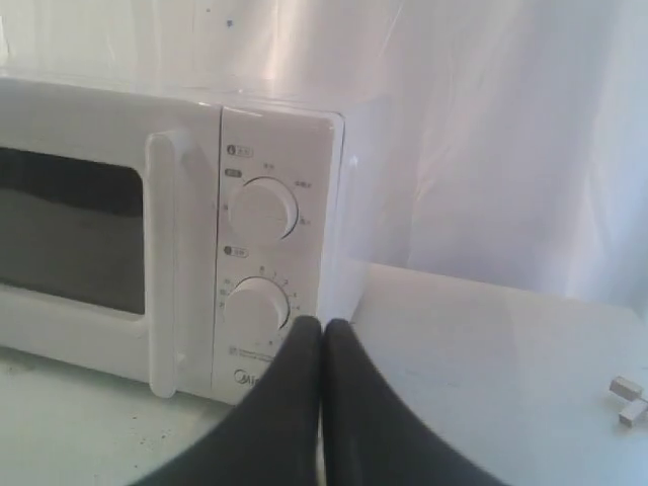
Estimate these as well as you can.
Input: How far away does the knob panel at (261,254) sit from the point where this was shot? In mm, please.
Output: 361 mm.
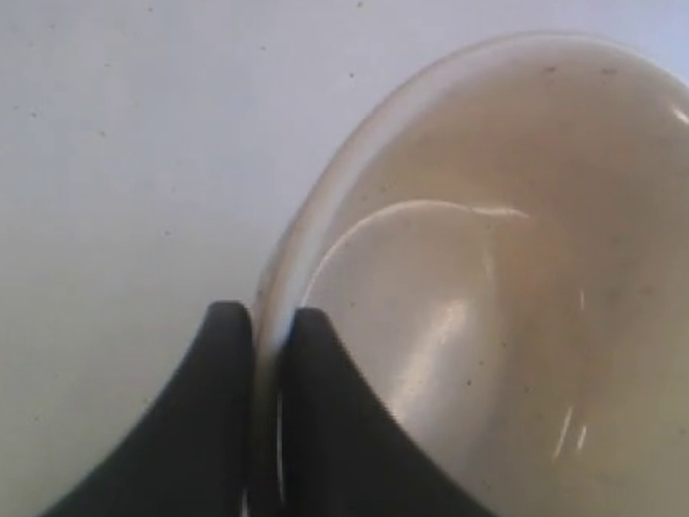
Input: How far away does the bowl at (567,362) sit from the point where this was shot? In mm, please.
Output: 177 mm.
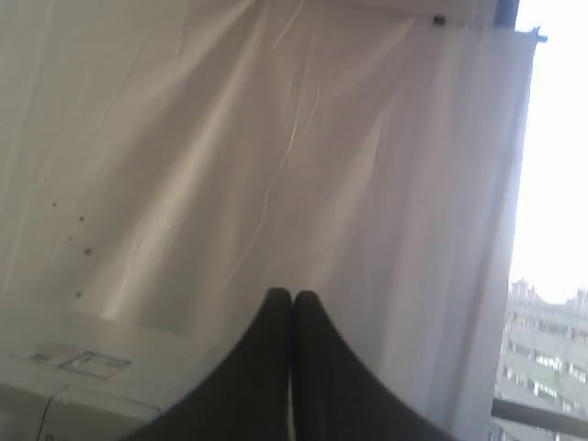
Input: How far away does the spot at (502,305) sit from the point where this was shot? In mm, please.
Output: 687 mm.
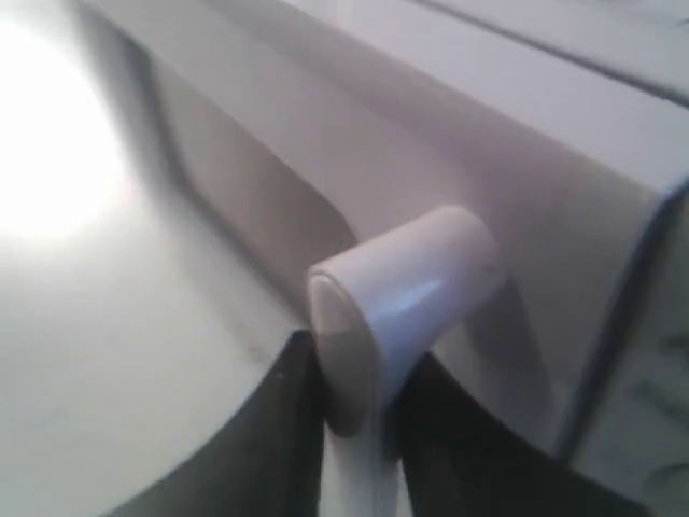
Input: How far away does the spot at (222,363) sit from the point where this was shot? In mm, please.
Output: 336 mm.
